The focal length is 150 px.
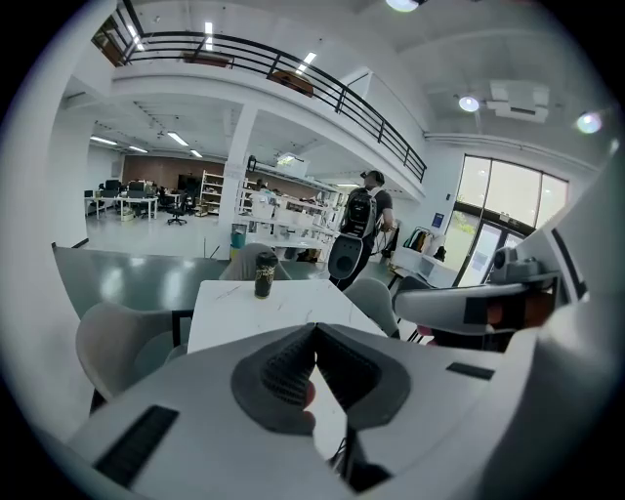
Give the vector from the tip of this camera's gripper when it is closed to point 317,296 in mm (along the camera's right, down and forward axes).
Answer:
(19, 175, 603)

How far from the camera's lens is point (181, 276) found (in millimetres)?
1482

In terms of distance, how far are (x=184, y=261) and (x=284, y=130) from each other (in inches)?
122.35

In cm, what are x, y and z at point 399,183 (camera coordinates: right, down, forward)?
(226.7, -175.1, 329.8)

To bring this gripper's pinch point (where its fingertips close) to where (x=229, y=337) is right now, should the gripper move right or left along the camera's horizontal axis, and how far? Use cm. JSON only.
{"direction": "left", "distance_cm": 25.8}

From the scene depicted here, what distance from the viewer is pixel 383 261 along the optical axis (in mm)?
4838

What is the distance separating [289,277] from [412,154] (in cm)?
506.6

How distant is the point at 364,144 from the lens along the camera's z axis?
2.40 meters

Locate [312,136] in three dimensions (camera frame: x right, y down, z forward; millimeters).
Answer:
(10, -1959, 2149)

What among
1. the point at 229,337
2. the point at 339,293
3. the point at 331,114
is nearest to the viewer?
the point at 229,337

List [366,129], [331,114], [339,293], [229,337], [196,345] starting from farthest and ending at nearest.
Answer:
[366,129]
[331,114]
[339,293]
[229,337]
[196,345]

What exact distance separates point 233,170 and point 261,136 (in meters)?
1.99

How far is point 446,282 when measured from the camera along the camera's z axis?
1.16m

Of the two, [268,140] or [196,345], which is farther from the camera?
[268,140]

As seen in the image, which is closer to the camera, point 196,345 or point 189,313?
point 196,345

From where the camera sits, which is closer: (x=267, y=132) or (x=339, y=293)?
(x=339, y=293)

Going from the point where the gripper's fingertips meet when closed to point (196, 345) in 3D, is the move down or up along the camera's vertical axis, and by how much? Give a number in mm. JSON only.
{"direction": "down", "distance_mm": 211}

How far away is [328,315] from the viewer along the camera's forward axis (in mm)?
595

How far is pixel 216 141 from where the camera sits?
3.47 metres

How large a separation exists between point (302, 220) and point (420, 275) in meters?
2.02

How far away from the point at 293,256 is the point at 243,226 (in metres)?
1.31

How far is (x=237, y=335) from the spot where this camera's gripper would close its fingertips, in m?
0.42

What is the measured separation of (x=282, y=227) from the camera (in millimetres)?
2674

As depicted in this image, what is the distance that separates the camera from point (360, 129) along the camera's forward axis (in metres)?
2.20

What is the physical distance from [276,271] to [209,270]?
1.41 metres

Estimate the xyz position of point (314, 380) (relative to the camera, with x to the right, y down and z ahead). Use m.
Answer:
(0.007, 0.349, 0.319)

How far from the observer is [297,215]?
2.57 meters
